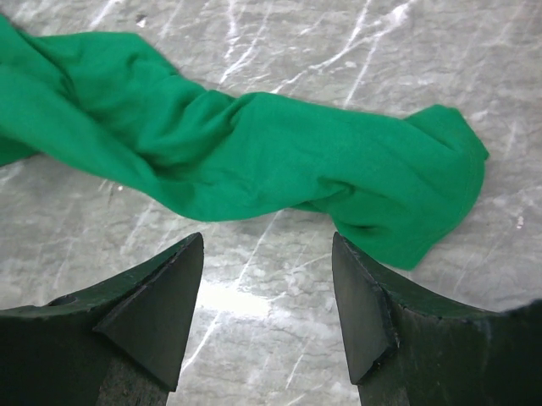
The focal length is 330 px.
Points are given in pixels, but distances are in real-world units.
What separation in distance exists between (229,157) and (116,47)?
157 mm

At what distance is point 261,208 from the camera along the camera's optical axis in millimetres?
262

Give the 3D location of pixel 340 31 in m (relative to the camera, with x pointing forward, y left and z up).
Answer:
(0.275, -0.053, 0.141)

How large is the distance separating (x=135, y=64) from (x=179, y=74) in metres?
0.04

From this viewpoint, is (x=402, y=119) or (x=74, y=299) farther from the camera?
(x=402, y=119)

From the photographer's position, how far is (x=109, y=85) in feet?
1.00

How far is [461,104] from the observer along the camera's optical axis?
0.25 metres

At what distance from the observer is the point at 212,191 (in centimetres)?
27.7

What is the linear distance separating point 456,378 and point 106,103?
0.33 m

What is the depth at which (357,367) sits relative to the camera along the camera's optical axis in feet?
0.32

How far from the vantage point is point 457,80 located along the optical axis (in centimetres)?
25.4

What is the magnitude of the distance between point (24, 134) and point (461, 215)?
354 millimetres

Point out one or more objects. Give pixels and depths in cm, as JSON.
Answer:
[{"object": "green t-shirt", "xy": [255, 152], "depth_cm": 26.7}]

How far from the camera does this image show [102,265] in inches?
11.96

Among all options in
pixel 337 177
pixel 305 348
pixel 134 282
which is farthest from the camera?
pixel 305 348

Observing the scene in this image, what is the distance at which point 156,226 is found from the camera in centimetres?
29.6

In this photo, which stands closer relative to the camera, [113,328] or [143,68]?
[113,328]

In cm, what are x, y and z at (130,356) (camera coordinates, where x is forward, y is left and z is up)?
(7.8, 3.5, -3.7)
